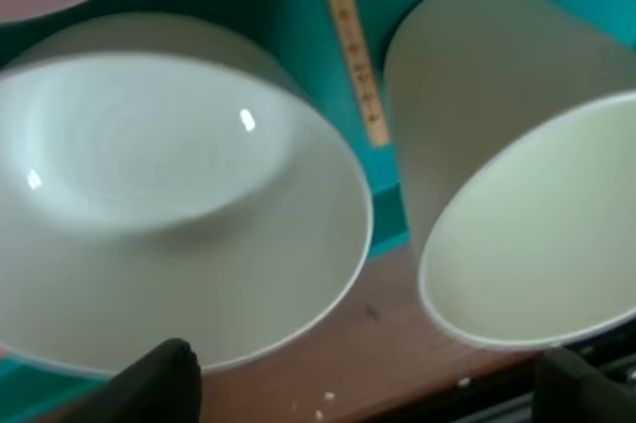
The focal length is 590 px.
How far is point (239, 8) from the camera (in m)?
0.168
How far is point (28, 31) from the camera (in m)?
0.159
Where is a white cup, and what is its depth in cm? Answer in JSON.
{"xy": [577, 163], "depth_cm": 15.5}
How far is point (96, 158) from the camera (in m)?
0.185
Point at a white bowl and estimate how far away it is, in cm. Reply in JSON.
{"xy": [132, 199], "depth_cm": 19.6}
